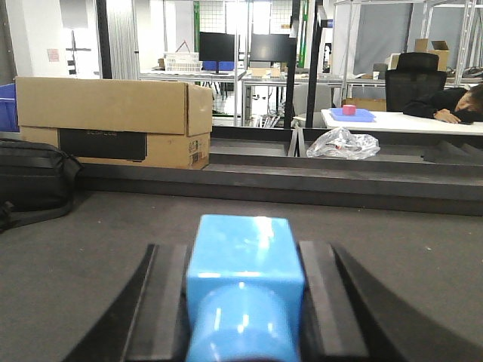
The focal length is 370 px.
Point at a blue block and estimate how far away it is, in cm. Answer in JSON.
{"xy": [245, 274], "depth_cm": 8.9}
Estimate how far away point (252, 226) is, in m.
0.111
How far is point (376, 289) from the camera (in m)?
0.088
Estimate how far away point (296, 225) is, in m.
0.816
